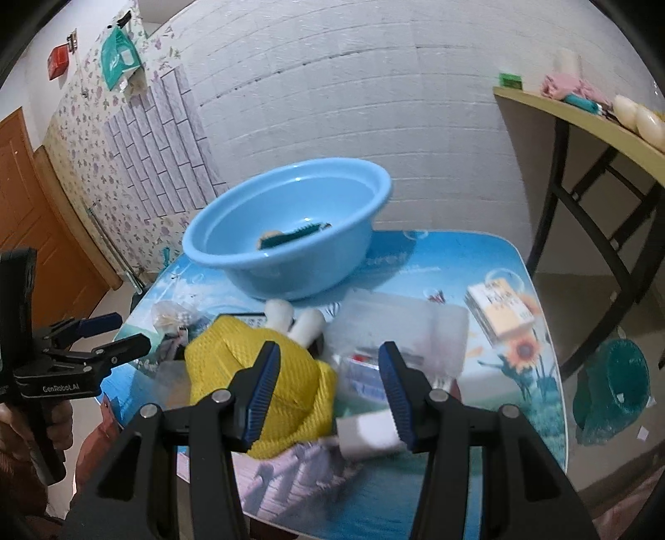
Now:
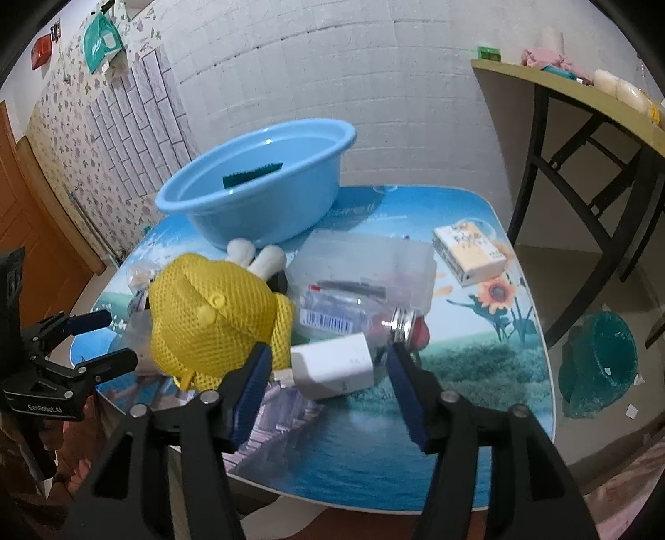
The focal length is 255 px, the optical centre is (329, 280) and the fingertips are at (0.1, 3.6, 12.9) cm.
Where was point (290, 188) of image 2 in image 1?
[328, 246]
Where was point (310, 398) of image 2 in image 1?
[349, 458]
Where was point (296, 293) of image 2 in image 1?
[335, 355]
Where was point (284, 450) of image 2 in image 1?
[324, 503]
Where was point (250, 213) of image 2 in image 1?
[285, 268]
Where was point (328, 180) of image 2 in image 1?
[364, 233]
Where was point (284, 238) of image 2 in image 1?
[319, 290]
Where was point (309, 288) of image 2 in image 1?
[351, 358]
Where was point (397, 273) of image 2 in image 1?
[434, 341]
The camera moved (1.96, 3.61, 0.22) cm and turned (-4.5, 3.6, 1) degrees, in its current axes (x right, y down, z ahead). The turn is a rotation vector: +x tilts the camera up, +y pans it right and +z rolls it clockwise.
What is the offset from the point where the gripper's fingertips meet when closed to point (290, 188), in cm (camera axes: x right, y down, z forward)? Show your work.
In image 1: (328, 246)
Lens distortion: too large to triangulate
Depth by eye ≈ 21.8 cm
Right of the camera ≈ -3.5 cm
Down from the camera ≈ -8.3 cm
Offset = (right, down, depth) - fingertips = (-3.5, -8.3, 21.8) - (0.1, 3.6, 12.9) = (-3.6, -11.9, 8.9) cm
Between the fingers? no
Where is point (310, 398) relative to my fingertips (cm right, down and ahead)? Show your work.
In image 1: (349, 458)
Lens distortion: too large to triangulate
Depth by eye ≈ 15.3 cm
Right of the camera ≈ -1.3 cm
Down from the camera ≈ 7.7 cm
Offset = (right, down, depth) - fingertips = (-1.3, 7.7, 15.3) - (0.1, 3.6, 12.9) = (-1.4, 4.1, 2.4) cm
Between the fingers? no
